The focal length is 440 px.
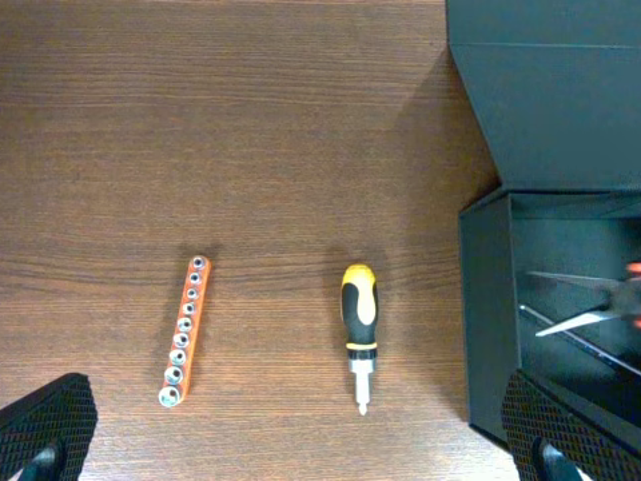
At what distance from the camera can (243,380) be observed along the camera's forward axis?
0.36 metres

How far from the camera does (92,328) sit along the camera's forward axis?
354 mm

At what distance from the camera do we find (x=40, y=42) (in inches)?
15.44

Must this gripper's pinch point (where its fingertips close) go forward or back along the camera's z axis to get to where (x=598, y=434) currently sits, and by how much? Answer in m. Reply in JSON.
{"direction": "back", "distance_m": 0.026}

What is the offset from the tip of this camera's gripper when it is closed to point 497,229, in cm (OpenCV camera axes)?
(13.7, -4.2, 23.4)

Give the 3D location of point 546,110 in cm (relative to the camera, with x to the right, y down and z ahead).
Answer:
(18.8, -10.8, 36.6)

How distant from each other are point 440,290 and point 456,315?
0.03 m

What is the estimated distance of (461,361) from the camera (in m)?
0.37

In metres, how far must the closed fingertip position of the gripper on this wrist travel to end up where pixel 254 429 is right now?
0.29

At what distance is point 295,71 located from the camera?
405 mm

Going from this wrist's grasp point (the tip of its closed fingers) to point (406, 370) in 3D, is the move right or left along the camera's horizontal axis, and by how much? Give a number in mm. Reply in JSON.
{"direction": "right", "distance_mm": 77}

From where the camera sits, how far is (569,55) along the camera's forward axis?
1.381ft

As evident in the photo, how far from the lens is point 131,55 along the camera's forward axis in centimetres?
39.6

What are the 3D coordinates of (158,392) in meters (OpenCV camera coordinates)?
(-0.134, 0.125, 0.350)

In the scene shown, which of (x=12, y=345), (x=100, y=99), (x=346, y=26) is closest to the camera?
(x=12, y=345)

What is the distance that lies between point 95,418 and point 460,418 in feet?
1.10

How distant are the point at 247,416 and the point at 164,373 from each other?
0.08m

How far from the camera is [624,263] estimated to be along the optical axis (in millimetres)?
394

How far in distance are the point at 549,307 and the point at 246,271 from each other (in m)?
0.27

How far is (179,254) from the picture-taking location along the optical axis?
369 millimetres

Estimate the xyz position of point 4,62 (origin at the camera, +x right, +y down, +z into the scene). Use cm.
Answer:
(-29.4, -16.6, 38.7)

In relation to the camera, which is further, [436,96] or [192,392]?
[436,96]

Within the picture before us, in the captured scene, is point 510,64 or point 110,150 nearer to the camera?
point 110,150

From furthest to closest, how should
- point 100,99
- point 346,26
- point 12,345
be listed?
point 346,26
point 100,99
point 12,345

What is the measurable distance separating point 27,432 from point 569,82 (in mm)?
455

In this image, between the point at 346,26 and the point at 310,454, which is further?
the point at 346,26

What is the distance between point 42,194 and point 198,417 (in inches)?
9.30
